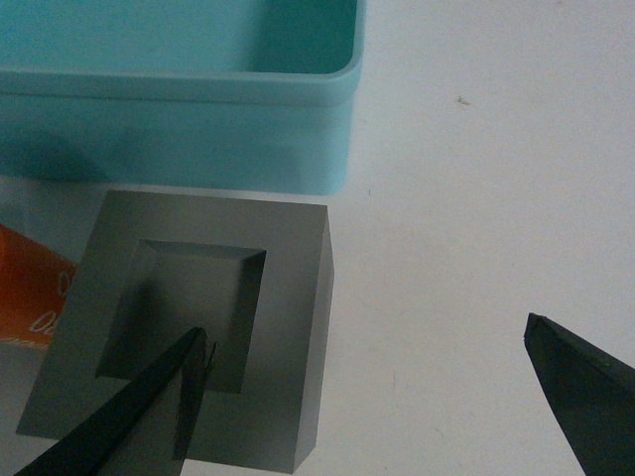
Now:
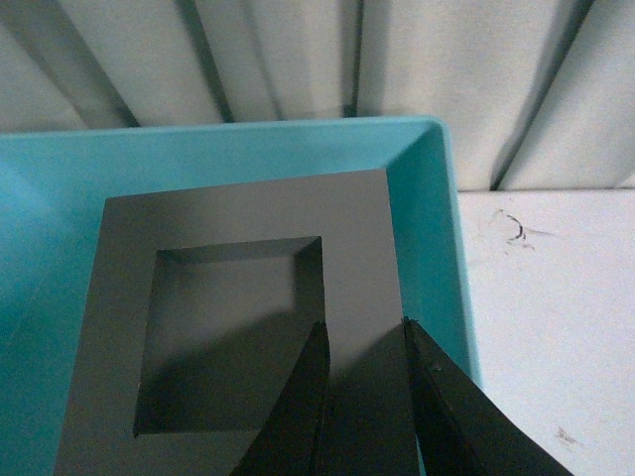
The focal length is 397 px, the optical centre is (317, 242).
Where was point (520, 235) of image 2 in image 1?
out of view
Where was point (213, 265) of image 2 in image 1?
moved
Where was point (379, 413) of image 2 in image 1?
moved
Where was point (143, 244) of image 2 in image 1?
moved
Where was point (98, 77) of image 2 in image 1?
out of view
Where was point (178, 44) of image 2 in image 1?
out of view
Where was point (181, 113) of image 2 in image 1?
out of view
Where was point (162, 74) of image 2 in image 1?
out of view
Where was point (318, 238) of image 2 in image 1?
moved
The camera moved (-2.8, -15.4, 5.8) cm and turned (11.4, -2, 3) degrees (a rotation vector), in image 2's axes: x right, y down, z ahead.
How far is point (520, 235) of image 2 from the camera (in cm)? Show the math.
Match in image 1: out of view, so can't triangulate
Estimated depth ≈ 29.7 cm
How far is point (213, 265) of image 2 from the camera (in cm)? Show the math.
Match in image 1: it moved, so can't triangulate
Estimated depth ≈ 11.6 cm
